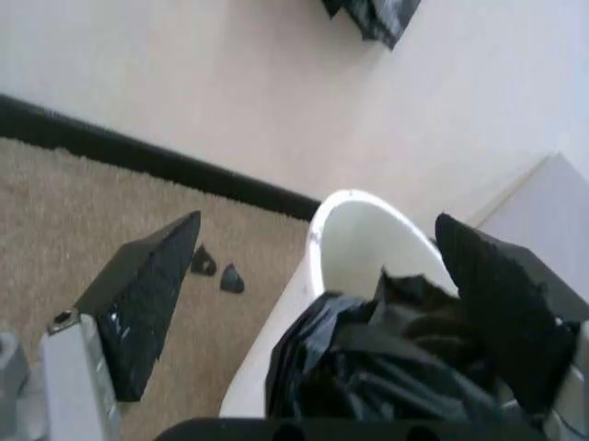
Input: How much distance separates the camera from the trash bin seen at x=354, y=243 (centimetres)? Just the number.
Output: 37.0
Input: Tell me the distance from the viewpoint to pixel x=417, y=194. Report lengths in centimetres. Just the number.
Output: 83.6
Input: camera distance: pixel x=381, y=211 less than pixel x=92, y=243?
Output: yes
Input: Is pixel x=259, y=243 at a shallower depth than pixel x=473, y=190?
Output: yes
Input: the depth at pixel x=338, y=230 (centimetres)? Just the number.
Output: 33.9
